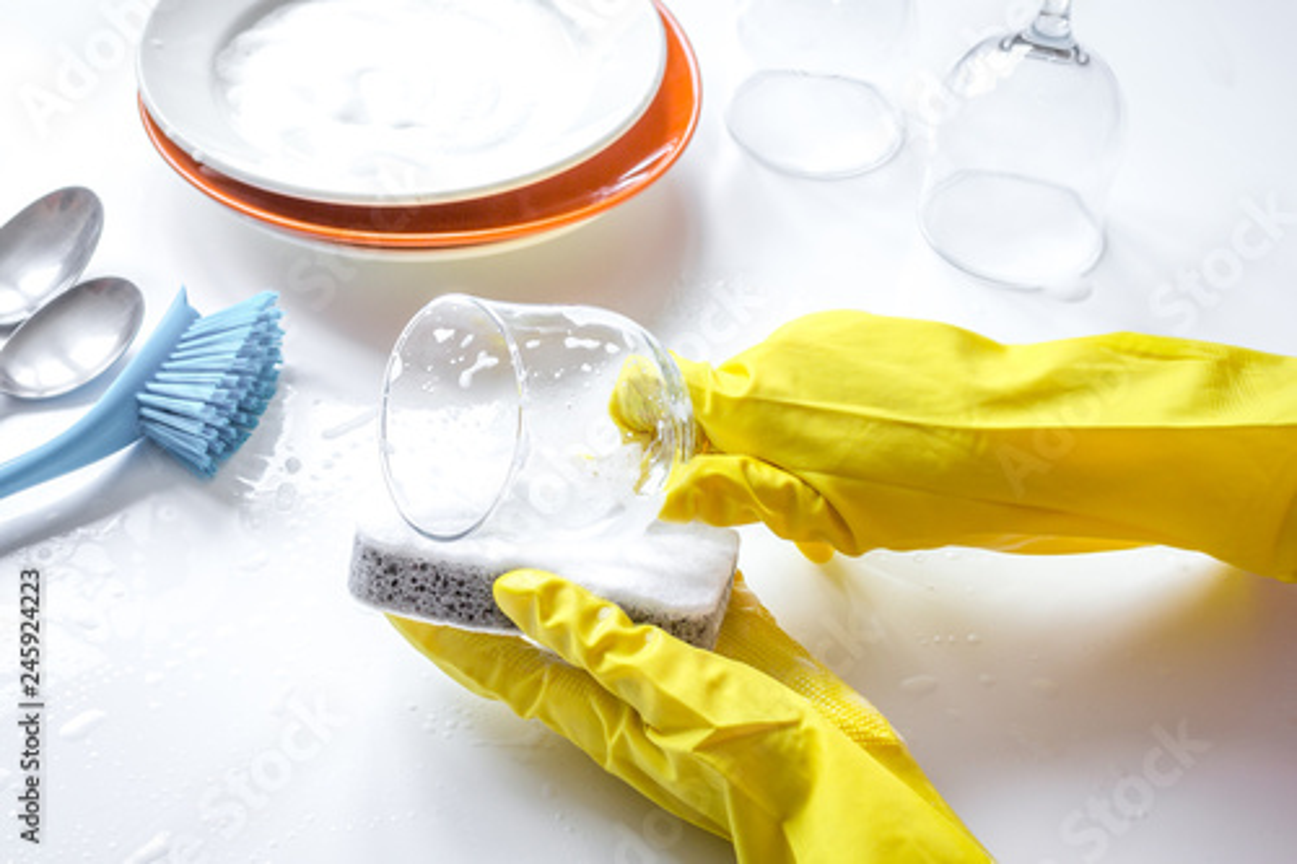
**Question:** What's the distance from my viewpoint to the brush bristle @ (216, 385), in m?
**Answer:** Roughly 0.689 m.

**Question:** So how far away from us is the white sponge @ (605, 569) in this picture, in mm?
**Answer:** Roughly 608 mm.

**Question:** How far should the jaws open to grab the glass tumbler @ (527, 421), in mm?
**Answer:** Around 69 mm across.

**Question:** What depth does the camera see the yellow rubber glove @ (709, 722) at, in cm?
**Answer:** It's roughly 56.9 cm from the lens.

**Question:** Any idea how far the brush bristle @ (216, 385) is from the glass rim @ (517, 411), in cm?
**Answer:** ~15.1 cm

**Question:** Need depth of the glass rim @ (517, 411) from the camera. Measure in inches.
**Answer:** The camera is 23.0 in from the glass rim @ (517, 411).

